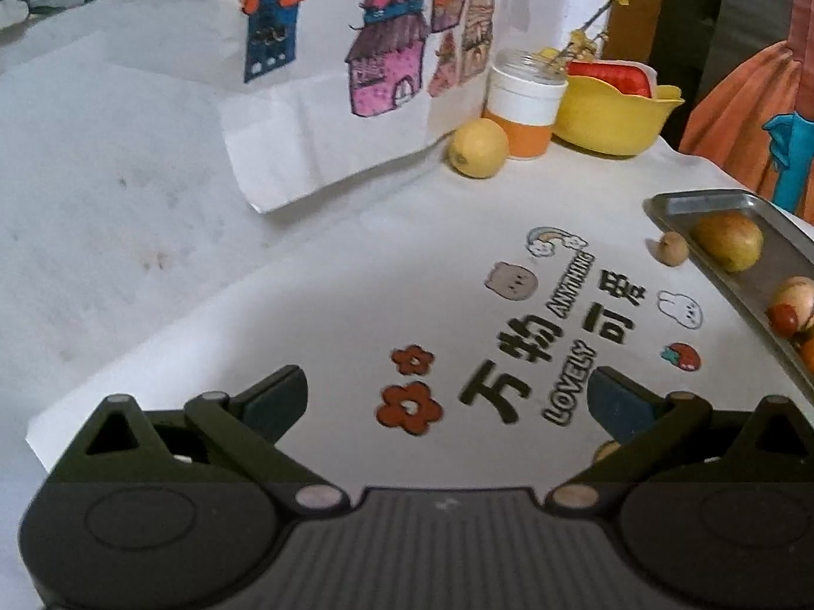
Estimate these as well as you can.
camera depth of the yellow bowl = 46.5 centimeters.
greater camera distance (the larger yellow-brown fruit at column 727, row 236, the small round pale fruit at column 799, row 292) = The larger yellow-brown fruit.
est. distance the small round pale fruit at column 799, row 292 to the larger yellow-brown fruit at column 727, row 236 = 8.2 centimeters.
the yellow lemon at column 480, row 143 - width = 5.2 centimeters.
